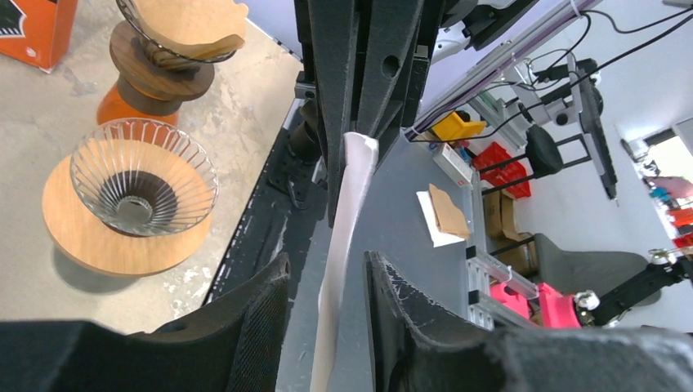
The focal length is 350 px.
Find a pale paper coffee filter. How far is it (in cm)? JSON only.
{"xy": [195, 28], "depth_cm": 31.2}
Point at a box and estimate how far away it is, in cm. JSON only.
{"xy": [37, 20], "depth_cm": 37.3}
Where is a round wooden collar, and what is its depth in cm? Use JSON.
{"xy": [109, 252], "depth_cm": 25.9}
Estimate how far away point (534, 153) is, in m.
1.96
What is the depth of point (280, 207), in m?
0.55
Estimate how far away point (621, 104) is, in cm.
254.1
